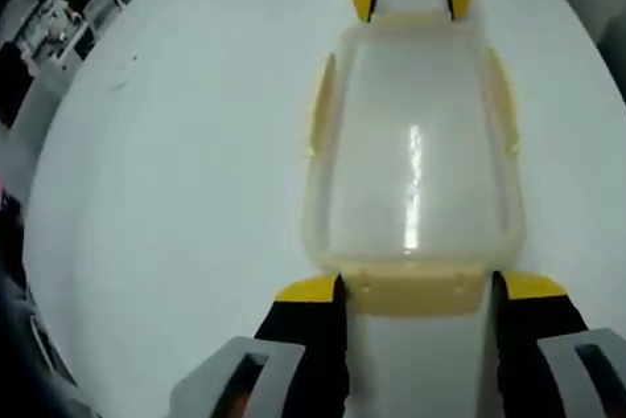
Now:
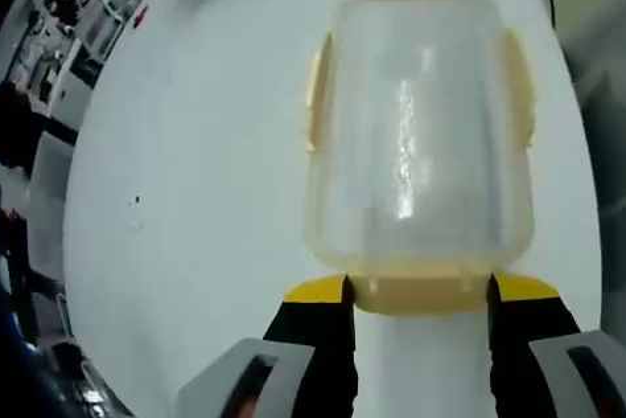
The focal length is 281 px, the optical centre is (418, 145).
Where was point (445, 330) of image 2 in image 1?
[438, 64]
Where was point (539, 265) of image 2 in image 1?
[528, 29]
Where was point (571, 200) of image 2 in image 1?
[545, 1]
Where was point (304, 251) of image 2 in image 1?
[296, 25]
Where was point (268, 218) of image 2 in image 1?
[269, 15]
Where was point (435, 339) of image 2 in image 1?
[426, 73]
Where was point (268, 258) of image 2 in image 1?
[257, 38]
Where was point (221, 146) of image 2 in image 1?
out of view
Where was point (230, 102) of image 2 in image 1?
out of view
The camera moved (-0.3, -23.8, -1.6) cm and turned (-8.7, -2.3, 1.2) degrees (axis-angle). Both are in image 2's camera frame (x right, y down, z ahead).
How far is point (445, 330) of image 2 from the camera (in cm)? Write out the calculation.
In image 1: (438, 64)
Lens distortion: too large to triangulate
Depth ≈ 19.6 cm
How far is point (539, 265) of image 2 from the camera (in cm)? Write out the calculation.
In image 1: (528, 29)
Lens distortion: too large to triangulate
Depth ≈ 21.1 cm
